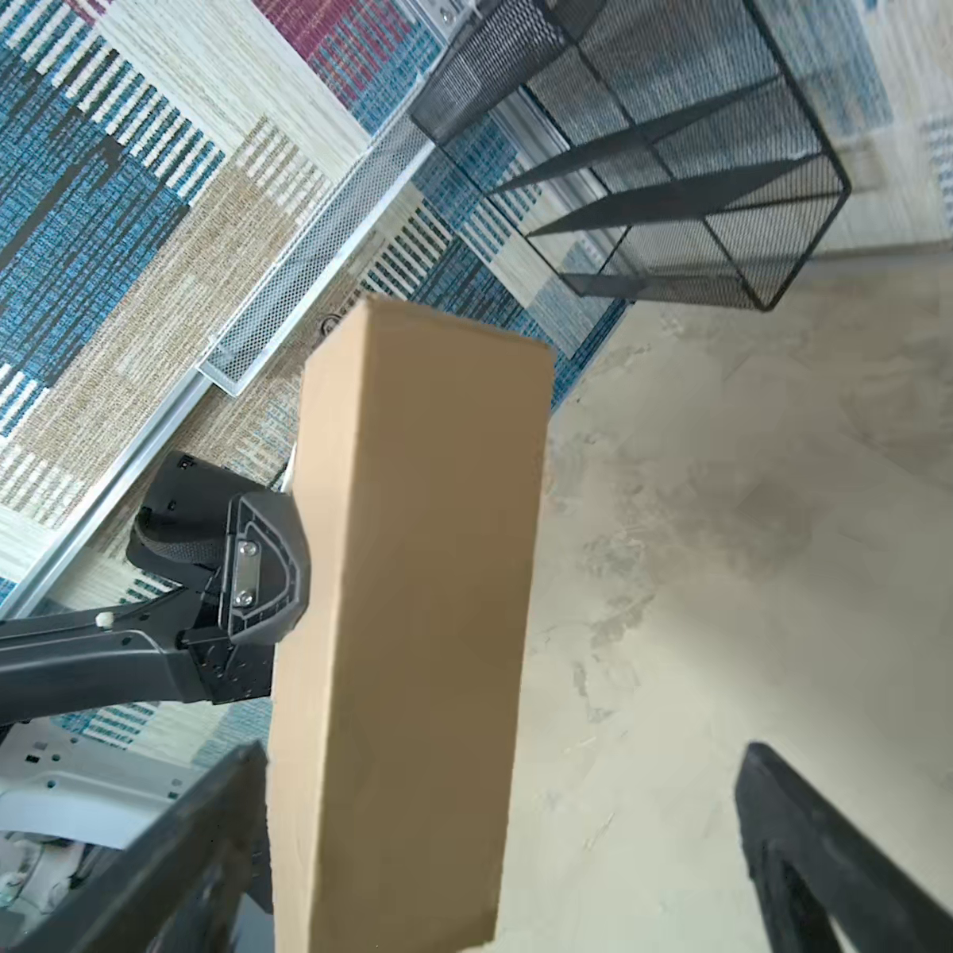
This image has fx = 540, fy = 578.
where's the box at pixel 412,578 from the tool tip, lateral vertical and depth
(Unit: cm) Move the gripper 1.9 cm to the left, 0.8 cm up and 4.2 cm forward.
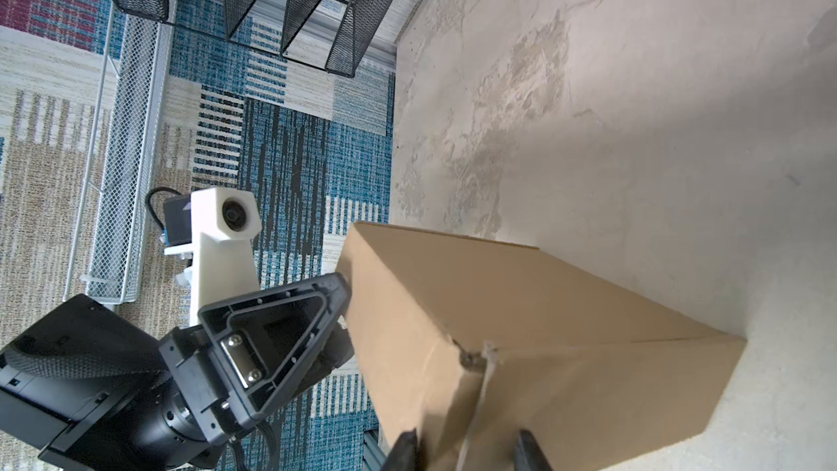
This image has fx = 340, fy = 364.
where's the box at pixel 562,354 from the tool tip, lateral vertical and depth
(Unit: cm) Move the gripper 2.9 cm to the right, 2.2 cm up and 1.3 cm forward.
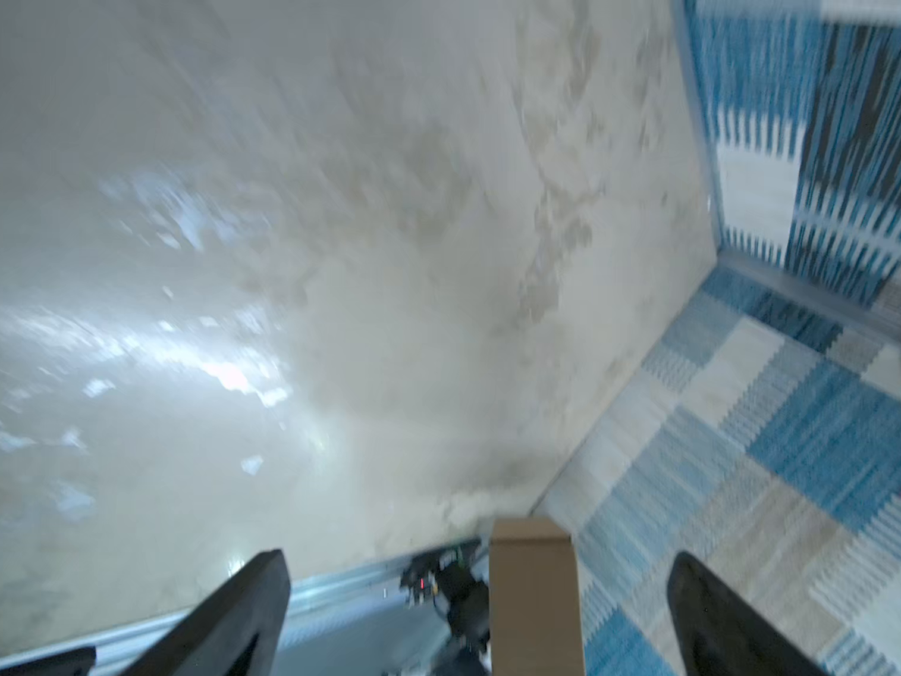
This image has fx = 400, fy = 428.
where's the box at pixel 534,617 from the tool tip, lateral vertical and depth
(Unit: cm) Move the gripper 3.5 cm to the right, 13.8 cm down and 7.3 cm forward.
